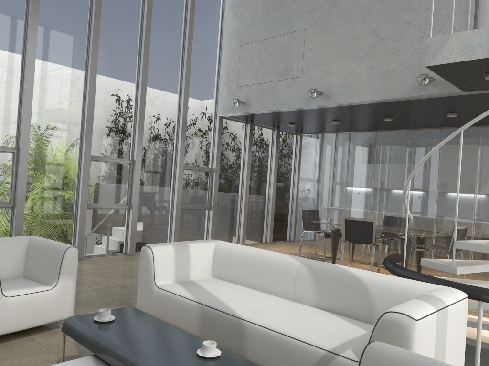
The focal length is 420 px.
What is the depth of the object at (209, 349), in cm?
229.3
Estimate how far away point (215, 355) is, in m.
2.278
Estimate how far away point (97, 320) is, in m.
2.713
